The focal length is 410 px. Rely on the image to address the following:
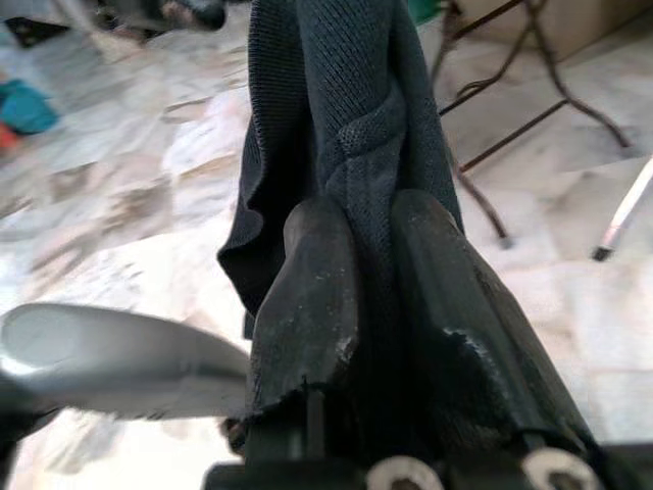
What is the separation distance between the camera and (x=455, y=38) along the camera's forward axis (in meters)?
0.86

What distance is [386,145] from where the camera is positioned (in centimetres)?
8.8

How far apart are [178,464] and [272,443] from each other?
937 mm

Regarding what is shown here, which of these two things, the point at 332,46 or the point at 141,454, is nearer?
the point at 332,46

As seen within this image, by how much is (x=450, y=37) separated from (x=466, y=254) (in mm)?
887

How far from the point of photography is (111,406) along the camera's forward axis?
13.20 inches

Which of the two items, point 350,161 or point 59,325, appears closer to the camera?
point 350,161

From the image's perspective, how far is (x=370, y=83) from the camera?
0.09 meters

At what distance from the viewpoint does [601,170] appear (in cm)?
115.0

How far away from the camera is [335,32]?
82 millimetres

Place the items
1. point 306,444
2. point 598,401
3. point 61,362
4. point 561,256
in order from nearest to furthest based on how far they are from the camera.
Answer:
point 306,444, point 61,362, point 598,401, point 561,256

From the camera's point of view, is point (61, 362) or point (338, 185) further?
point (61, 362)

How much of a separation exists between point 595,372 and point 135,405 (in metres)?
0.82

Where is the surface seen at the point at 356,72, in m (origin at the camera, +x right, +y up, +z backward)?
(0.006, 0.034, -0.085)

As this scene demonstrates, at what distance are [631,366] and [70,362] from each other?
0.91 meters

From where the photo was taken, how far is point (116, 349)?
328mm

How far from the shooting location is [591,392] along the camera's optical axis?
30.28 inches

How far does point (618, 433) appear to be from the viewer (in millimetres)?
710

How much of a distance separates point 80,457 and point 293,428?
1131 mm

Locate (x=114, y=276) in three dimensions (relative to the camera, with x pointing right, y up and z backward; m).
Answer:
(-0.652, -0.112, -1.253)

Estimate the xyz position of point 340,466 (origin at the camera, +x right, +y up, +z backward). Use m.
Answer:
(0.002, -0.033, -0.059)

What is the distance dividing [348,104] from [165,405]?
1.201 ft

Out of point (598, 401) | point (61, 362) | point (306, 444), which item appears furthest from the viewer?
point (598, 401)
